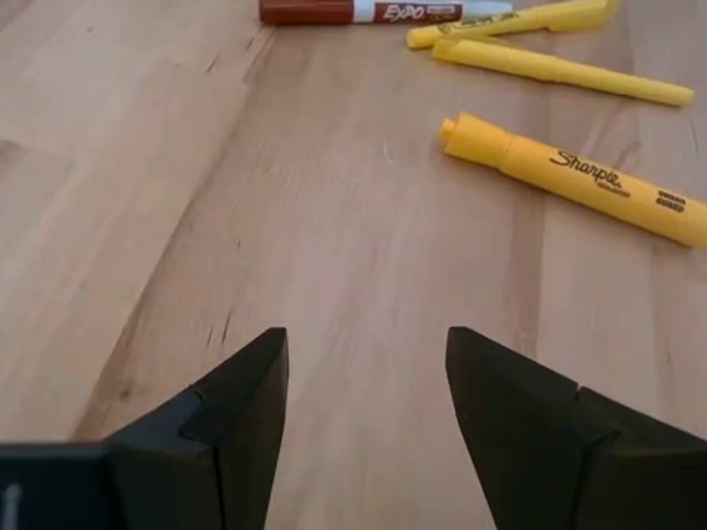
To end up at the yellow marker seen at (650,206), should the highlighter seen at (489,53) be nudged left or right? Right
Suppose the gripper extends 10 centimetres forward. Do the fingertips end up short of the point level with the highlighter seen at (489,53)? Yes
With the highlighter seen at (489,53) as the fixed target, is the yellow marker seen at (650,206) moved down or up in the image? Up
